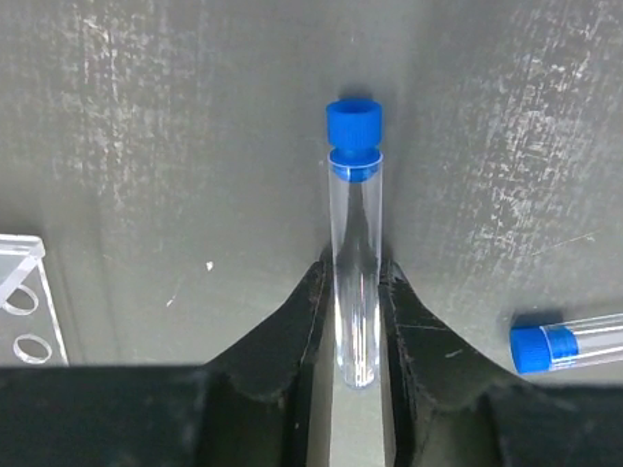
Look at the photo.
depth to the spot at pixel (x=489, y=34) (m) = 0.11
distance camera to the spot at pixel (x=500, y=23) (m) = 0.11
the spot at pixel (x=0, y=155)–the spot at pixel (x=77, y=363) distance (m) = 0.07
